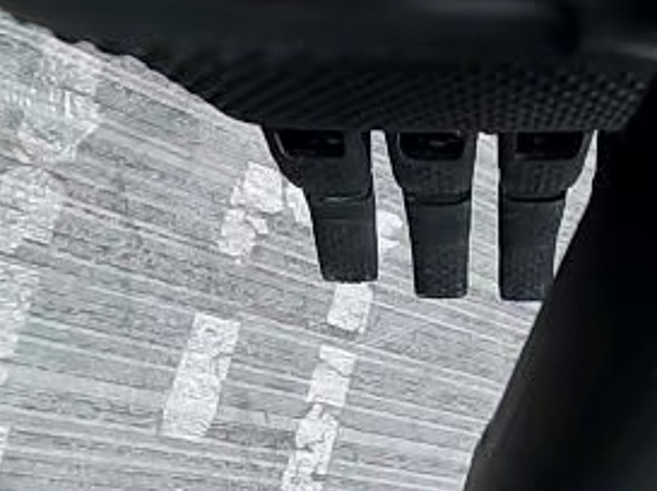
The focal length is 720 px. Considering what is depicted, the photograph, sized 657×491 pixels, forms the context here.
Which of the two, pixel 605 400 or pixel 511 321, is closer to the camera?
pixel 605 400

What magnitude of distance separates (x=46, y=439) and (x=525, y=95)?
59.8 cm

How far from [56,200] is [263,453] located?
266 mm

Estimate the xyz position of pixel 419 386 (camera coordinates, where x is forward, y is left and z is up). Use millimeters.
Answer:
(739, -94, -146)

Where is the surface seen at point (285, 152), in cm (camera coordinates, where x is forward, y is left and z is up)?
(13.5, 0.7, 1.6)

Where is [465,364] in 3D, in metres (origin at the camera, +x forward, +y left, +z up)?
(0.764, -0.147, -0.128)

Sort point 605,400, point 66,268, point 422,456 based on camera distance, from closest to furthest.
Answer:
point 605,400 → point 66,268 → point 422,456

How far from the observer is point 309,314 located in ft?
2.297

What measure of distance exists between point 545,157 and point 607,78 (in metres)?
0.060

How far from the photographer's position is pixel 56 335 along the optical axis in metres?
0.613

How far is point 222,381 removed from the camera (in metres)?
0.660

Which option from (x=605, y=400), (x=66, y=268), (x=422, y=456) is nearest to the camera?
(x=605, y=400)

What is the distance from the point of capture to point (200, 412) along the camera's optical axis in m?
0.650

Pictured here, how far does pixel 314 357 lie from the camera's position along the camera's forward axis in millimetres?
696

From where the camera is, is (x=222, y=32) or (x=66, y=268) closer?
(x=222, y=32)

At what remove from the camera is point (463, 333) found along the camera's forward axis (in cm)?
76.6

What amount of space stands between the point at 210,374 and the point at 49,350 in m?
0.122

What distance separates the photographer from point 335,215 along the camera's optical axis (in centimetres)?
16.4

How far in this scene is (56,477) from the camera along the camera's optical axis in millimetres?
602

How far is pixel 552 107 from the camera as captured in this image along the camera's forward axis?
0.079 m

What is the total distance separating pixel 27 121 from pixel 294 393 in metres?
0.300

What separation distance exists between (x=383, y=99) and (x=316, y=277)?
0.624 metres

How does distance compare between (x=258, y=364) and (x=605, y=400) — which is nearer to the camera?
(x=605, y=400)
